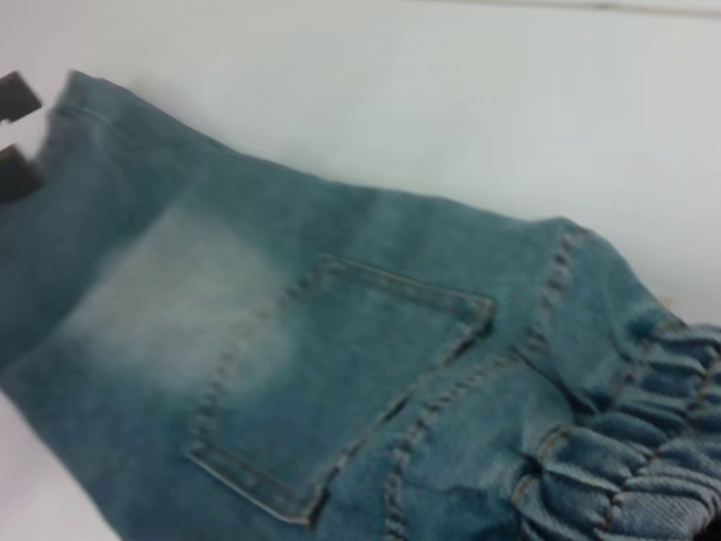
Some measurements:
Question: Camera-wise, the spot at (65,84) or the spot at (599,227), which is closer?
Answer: spot at (599,227)

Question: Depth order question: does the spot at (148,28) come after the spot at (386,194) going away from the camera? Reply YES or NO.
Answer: YES

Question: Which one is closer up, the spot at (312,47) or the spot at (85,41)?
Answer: spot at (312,47)

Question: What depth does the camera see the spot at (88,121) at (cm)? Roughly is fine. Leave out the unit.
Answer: 49

